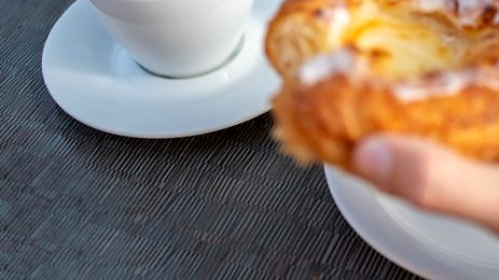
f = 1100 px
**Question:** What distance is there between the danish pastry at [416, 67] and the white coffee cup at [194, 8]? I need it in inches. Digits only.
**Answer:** 6.4

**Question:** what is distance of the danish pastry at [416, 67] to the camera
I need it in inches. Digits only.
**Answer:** 16.9

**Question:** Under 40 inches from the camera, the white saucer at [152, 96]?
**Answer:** yes

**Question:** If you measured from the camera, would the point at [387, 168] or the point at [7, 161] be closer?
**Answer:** point at [387, 168]

